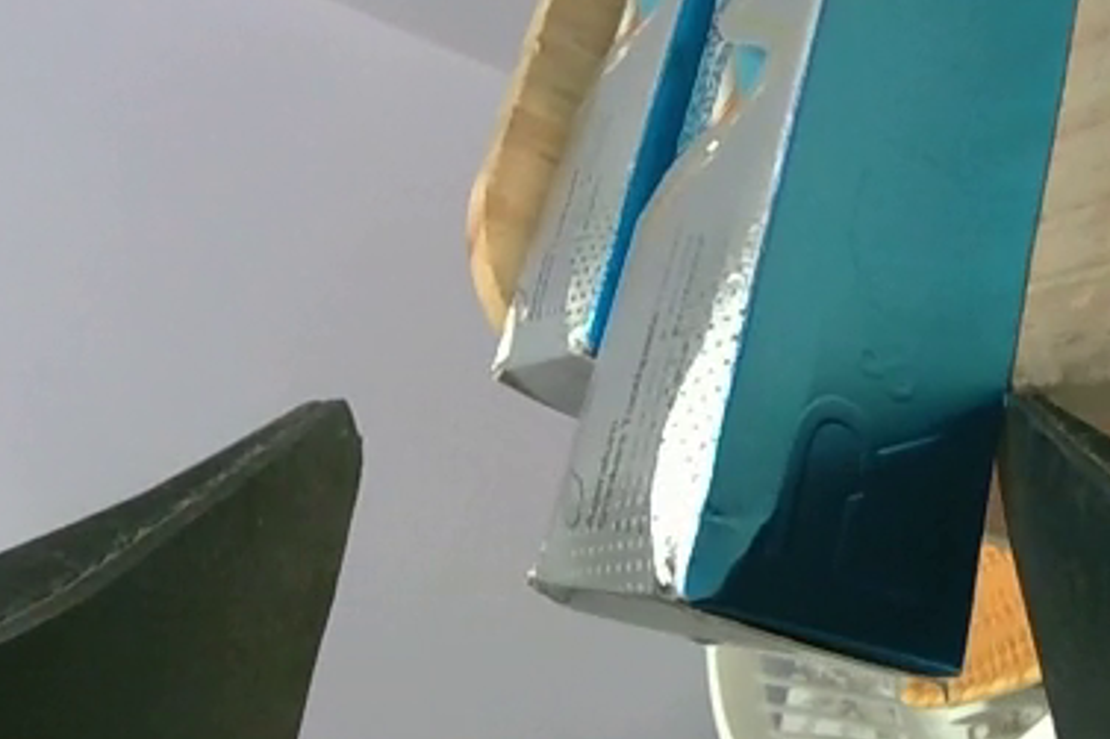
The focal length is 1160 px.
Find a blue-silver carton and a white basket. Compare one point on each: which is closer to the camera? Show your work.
Blue-silver carton: pixel (787, 434), depth ~ 12.9 cm
White basket: pixel (819, 734), depth ~ 88.8 cm
Compare the depths: 12.9 < 88.8
Closer: blue-silver carton
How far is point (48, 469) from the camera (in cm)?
77.6
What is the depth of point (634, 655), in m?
0.929
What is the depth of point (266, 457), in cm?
12.3
